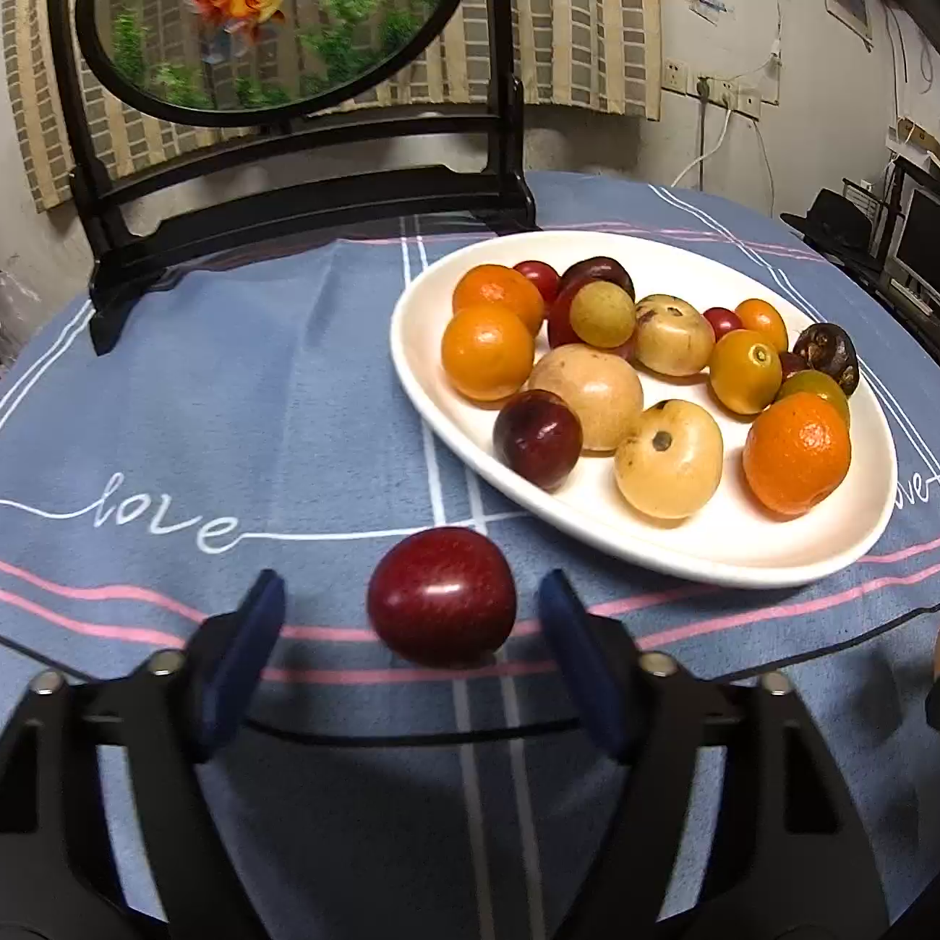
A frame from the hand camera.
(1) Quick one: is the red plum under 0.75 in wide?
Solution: no
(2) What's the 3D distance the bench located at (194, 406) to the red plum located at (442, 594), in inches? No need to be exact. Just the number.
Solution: 6
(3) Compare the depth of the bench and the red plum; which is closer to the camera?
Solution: red plum
